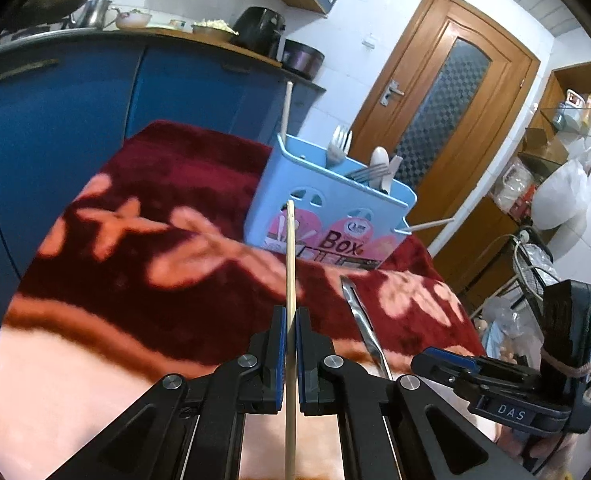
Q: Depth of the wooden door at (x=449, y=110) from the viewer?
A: 110.7 centimetres
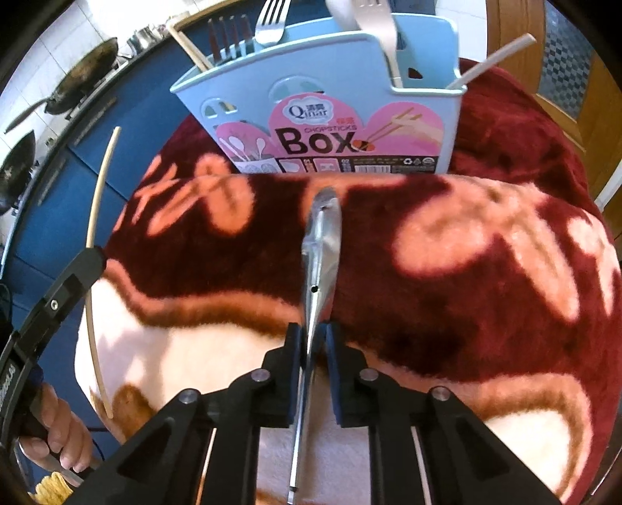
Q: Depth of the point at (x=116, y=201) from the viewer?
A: 47.7 centimetres
